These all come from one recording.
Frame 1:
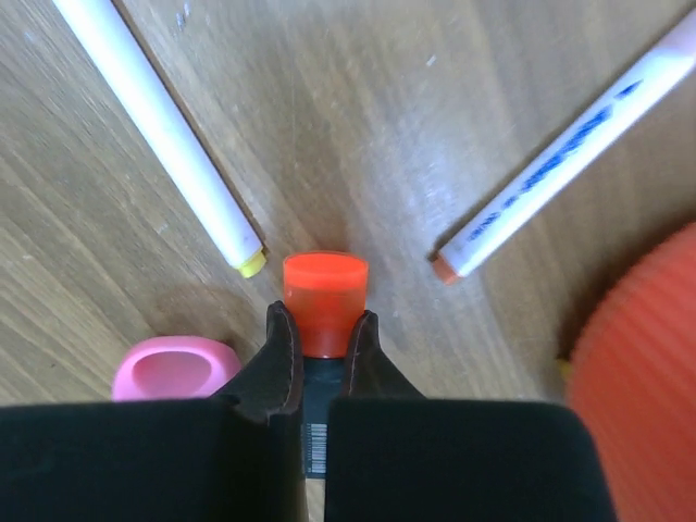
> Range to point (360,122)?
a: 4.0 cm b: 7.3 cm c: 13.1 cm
c
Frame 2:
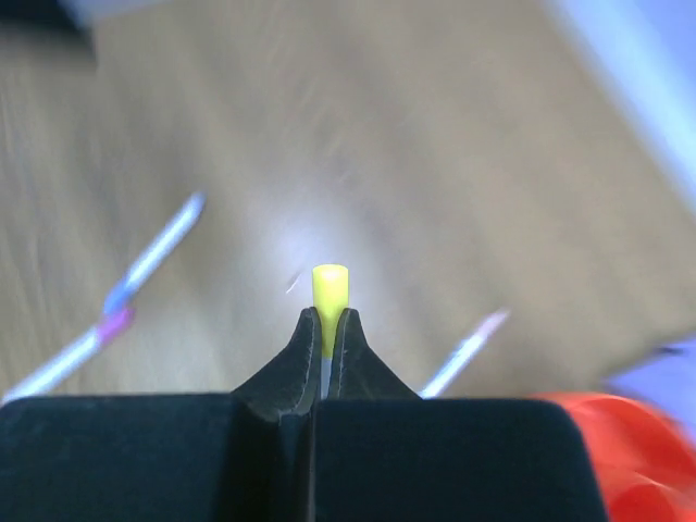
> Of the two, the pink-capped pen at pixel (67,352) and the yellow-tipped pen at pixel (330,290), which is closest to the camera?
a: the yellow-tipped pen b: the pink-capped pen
a
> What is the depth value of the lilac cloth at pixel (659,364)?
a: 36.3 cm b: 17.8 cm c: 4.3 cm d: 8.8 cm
a
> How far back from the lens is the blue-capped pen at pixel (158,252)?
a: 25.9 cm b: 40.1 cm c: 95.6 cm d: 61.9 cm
b
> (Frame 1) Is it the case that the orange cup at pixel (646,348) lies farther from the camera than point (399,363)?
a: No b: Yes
a
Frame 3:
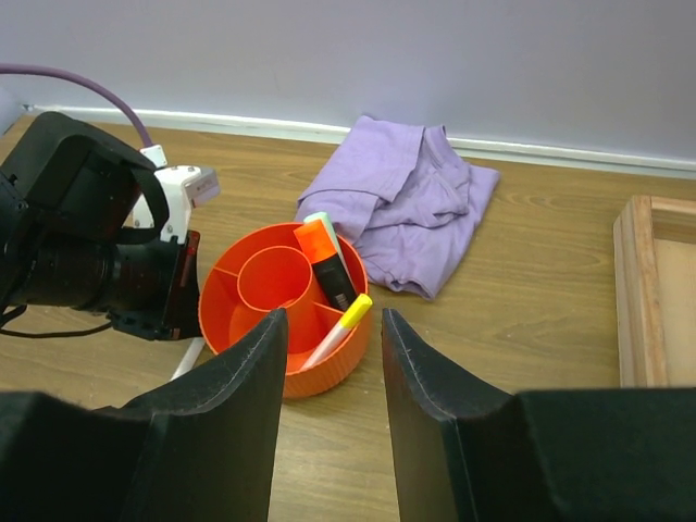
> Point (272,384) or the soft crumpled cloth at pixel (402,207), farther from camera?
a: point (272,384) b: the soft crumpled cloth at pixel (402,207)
b
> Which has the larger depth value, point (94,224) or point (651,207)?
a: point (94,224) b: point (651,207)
b
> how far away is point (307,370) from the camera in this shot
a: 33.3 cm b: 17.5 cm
a
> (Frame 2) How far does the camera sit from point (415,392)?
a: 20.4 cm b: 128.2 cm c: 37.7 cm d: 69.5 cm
c
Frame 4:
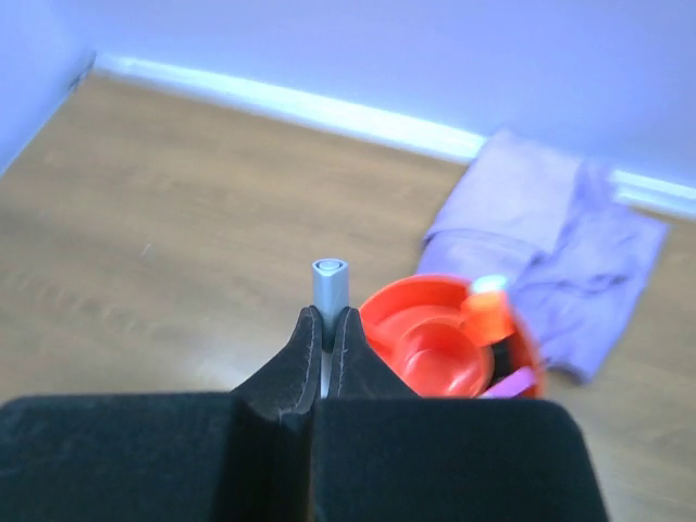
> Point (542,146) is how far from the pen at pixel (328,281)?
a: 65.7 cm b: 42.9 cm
b
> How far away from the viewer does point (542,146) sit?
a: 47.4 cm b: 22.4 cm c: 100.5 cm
a
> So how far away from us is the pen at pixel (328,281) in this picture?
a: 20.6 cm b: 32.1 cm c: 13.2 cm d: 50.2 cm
c
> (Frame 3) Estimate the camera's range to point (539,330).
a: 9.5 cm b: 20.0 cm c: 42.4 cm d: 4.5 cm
c
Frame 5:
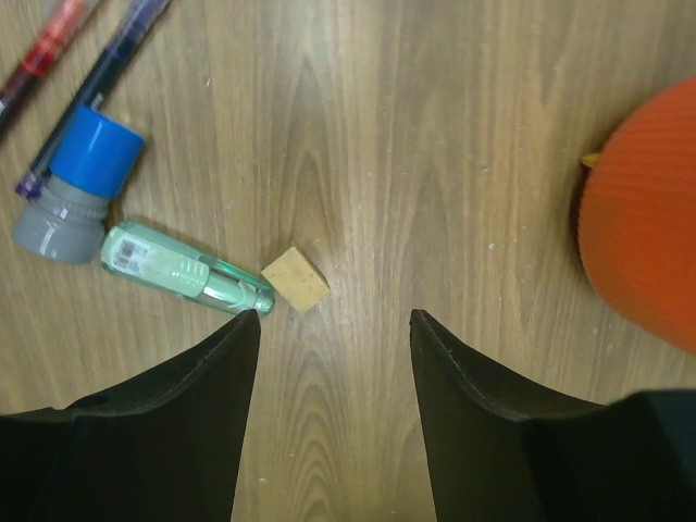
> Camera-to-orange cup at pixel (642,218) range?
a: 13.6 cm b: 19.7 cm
b
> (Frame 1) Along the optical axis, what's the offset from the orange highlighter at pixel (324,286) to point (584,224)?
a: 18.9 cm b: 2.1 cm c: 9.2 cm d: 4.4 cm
b
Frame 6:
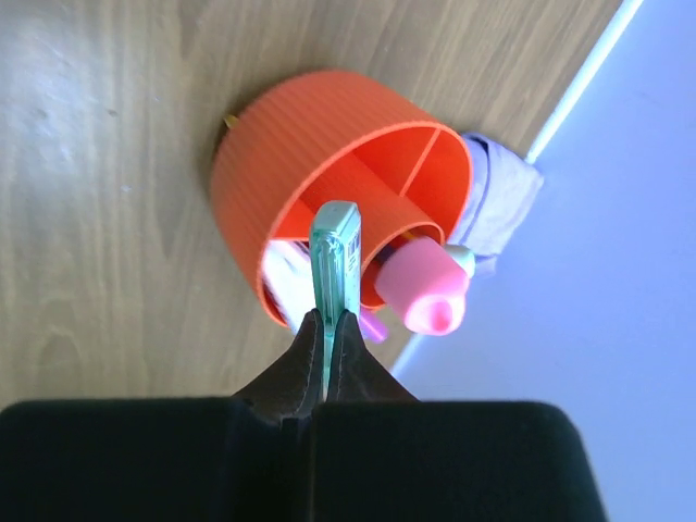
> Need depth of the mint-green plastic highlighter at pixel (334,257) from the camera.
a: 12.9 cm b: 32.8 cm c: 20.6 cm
a
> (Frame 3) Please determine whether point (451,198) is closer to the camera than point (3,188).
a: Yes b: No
b
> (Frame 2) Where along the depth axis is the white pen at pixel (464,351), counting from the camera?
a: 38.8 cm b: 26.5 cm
a
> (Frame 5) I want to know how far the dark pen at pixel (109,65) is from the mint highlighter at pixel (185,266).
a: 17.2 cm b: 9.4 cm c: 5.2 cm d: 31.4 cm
b
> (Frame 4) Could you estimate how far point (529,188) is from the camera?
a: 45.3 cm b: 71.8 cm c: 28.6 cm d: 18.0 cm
a
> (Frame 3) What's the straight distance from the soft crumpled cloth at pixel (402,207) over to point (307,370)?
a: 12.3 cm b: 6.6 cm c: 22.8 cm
c
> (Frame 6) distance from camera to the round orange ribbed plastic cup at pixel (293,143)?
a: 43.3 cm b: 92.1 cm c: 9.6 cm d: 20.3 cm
d
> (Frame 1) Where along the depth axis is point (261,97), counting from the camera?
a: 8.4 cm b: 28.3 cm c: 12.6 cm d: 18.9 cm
c
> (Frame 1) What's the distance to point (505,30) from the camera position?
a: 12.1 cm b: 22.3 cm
a
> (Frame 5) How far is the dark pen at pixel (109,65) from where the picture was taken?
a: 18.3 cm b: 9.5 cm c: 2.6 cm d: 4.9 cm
a
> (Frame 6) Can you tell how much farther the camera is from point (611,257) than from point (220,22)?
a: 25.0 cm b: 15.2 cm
a
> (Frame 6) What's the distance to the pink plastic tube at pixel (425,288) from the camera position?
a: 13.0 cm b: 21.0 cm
b
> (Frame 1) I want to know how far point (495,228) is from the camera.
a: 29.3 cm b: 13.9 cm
b
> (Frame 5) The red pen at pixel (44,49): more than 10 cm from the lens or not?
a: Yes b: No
a
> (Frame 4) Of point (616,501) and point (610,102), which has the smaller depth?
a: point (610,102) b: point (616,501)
b
